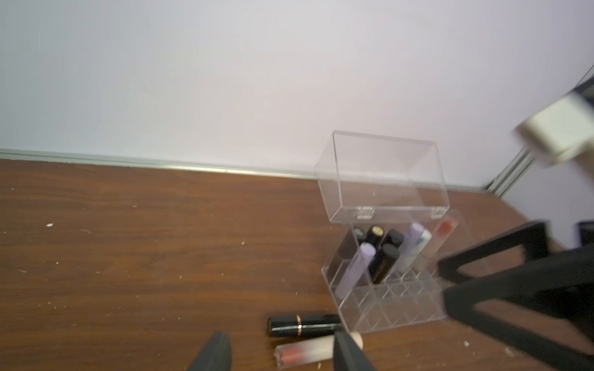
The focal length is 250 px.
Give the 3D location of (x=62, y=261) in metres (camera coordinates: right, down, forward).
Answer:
(-0.264, 0.079, 0.255)

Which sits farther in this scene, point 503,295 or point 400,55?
point 400,55

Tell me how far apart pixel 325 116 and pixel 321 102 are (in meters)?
0.030

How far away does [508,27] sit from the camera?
19.31 inches

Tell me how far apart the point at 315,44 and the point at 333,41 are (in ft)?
0.101

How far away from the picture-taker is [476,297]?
0.140m

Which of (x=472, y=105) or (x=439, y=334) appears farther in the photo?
(x=472, y=105)

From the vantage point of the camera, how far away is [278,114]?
471mm

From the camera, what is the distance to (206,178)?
435mm

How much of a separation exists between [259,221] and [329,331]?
0.594 feet

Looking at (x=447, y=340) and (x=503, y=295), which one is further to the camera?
(x=447, y=340)

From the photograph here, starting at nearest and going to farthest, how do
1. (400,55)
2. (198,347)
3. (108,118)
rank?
(198,347) → (108,118) → (400,55)

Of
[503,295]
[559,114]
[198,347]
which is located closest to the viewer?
[503,295]

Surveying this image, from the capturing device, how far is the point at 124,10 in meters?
0.329

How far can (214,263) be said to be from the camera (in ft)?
0.998

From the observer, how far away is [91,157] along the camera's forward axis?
1.315 feet

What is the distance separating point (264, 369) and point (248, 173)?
0.322 metres

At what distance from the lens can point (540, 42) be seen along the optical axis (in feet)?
1.719

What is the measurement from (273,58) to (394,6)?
0.667 feet

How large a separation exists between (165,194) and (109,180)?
0.294ft

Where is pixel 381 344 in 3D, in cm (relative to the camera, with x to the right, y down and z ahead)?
(9.4, 16.8, 27.9)

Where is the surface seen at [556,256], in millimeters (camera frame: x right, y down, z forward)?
(128, 33, 132)

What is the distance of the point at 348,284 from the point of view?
11.57 inches
